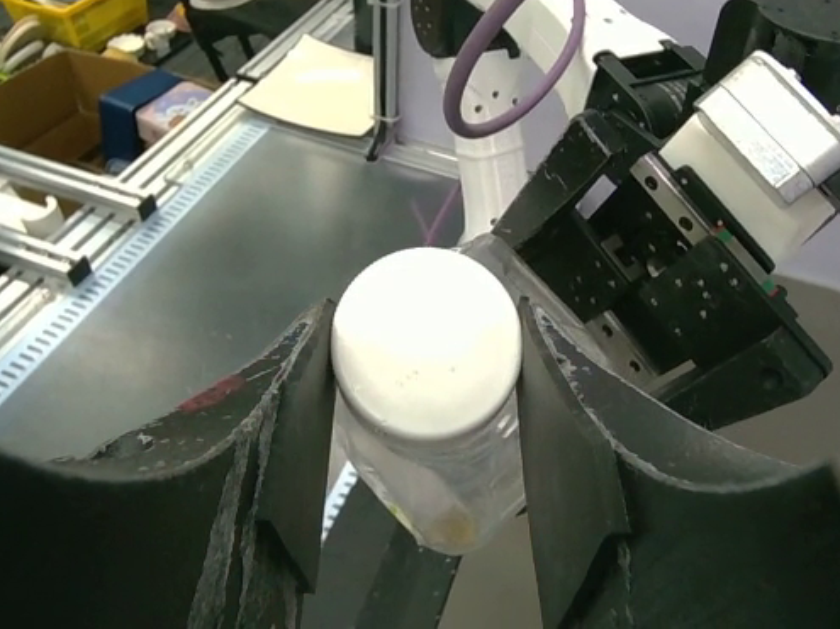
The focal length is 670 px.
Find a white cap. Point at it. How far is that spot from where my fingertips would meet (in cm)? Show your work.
Where the fingertips would meet: pixel (431, 318), depth ≈ 14.9 cm
White cap: pixel (426, 358), depth ≈ 12.7 cm
Forward = object depth - fingertip depth = 12.7 - 14.9 = -2.2 cm
Right of the fingertips ≈ 0.0 cm
Down from the fingertips ≈ 0.5 cm
Distance = √(forward² + right² + down²) = √((-2.2)² + 0.0² + 0.5²) = 2.3 cm
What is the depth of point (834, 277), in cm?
83.6
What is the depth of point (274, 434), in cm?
8.6
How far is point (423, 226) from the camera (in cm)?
85.8
